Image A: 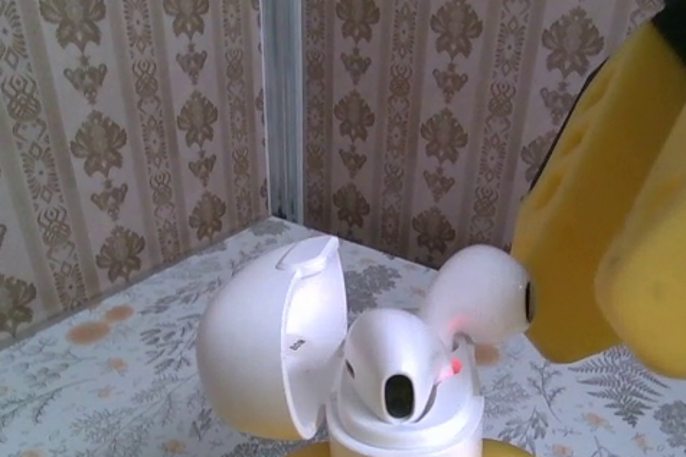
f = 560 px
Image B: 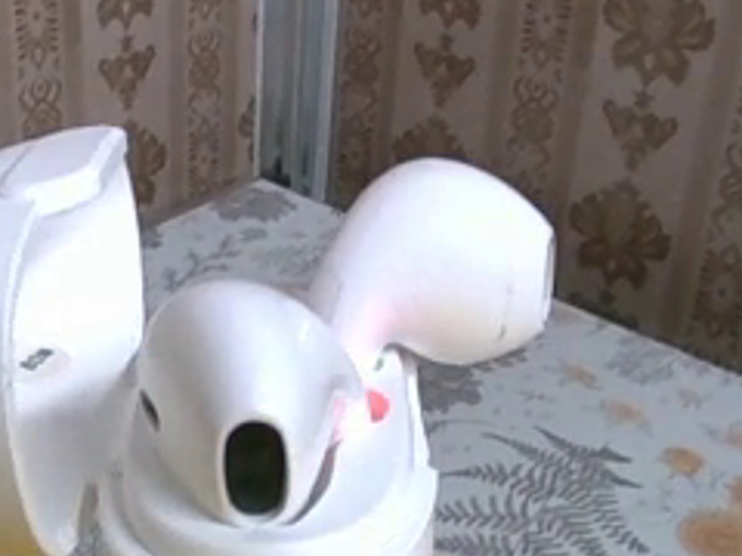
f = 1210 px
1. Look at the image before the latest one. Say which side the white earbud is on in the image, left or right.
Right
